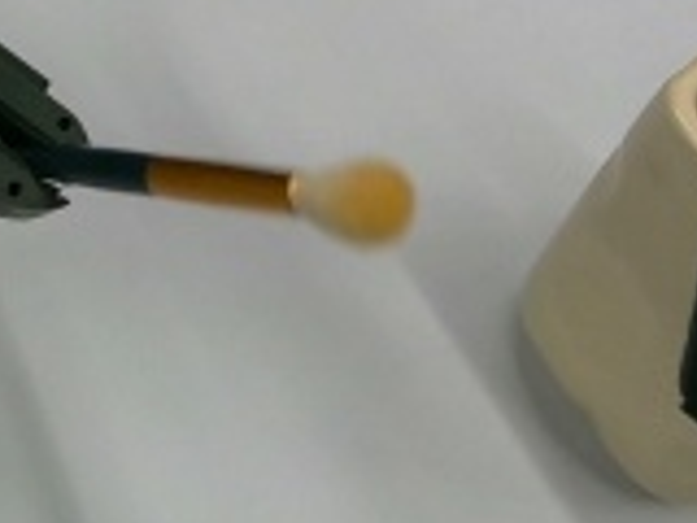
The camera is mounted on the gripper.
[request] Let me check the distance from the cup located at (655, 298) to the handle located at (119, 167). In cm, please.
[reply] 13.7 cm.
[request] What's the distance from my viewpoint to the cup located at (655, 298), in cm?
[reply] 24.7 cm.
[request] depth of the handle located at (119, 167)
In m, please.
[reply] 0.180 m.
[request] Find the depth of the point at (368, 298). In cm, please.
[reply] 30.7 cm.
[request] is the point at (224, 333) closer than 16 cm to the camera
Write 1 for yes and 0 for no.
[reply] 0
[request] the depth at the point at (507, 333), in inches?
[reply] 12.2 in.
